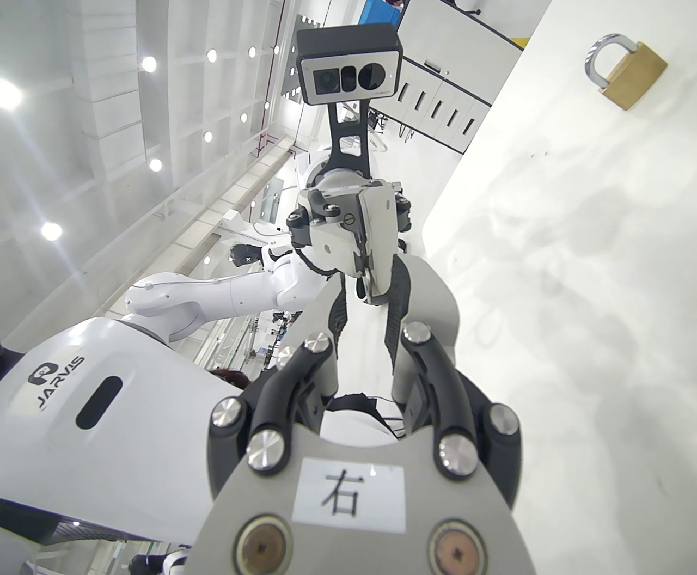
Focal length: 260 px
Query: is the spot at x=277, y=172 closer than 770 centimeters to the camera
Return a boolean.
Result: True
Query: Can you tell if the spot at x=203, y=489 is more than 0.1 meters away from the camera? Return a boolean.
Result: True
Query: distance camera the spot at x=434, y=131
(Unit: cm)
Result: Around 192.9 centimeters.
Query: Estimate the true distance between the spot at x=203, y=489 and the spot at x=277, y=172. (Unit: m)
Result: Straight line: 6.558 meters.
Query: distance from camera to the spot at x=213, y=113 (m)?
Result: The camera is 4.350 meters from the spot at x=213, y=113.
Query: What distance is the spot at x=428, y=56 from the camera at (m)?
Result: Roughly 1.648 meters.
